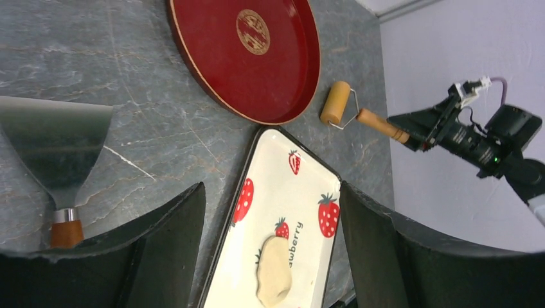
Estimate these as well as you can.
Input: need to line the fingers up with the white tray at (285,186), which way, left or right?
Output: right
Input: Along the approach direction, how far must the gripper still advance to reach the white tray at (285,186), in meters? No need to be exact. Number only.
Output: 0.18
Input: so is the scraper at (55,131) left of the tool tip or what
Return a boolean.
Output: True
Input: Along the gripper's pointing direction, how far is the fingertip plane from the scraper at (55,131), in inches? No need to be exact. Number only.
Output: 4
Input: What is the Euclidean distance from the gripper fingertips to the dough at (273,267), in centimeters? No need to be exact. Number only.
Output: 33
